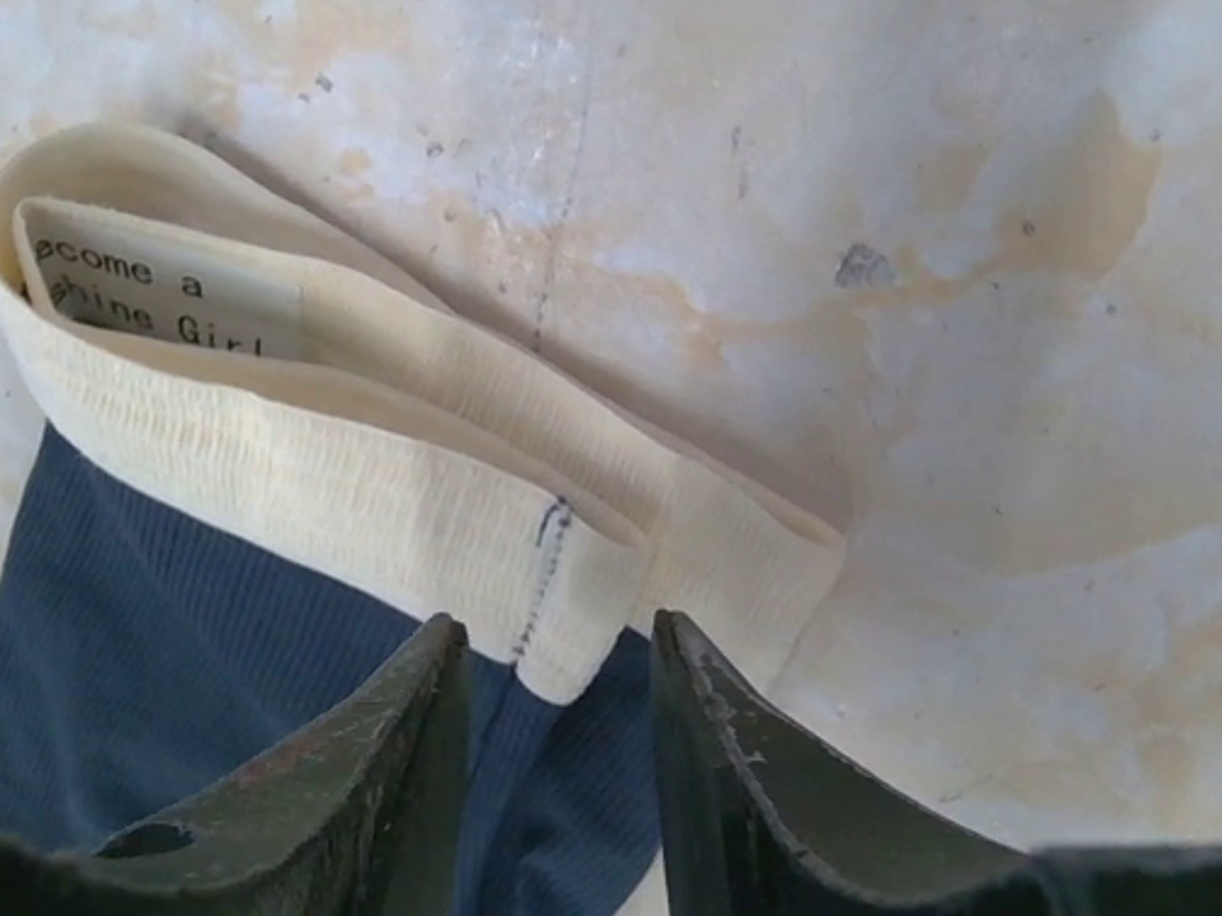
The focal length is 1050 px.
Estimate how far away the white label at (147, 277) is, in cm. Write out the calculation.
Real size ≈ 4.2 cm
Opposite edges: (35, 255), (300, 308)
Apparent size = sqrt((300 - 35)^2 + (308 - 255)^2) = 270 px
Depth = focal length * real size / apparent size = 1050 * 4.2 / 270 = 16.3 cm
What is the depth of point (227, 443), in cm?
16.3
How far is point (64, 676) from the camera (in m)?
0.243
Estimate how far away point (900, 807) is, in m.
0.082
